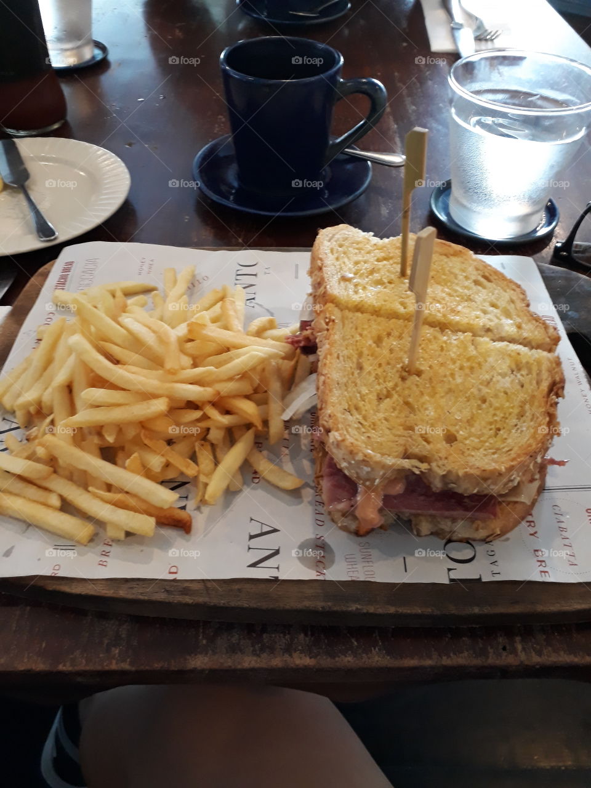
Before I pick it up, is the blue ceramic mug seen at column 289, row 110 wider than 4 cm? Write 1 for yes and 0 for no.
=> 1
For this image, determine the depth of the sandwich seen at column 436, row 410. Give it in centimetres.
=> 35.1 cm
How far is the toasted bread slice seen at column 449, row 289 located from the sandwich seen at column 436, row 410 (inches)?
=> 3.4 in
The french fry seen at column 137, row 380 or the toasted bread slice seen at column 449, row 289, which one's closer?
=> The french fry
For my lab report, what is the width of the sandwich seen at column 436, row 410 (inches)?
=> 4.9 in
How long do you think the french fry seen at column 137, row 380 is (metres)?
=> 0.069 m
